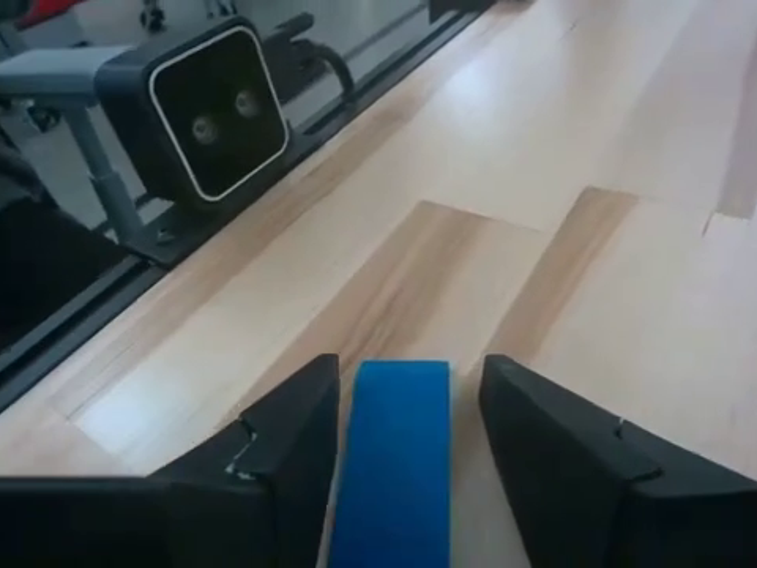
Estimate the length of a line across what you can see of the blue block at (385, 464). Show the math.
True span ≈ 2.1 cm
Endpoints: (344, 464), (450, 464)
Apparent span = 450 − 344 = 106 px
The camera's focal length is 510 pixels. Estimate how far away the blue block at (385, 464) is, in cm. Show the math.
Distance = focal length × true span / apparent span = 510 × 2.1 / 106 = 10.1 cm
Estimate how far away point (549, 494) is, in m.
0.08
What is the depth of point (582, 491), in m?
0.07
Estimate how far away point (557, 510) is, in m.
0.07
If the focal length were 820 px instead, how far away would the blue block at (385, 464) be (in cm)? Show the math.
Distance = focal length × true span / apparent span = 820 × 2.1 / 106 = 16.2 cm
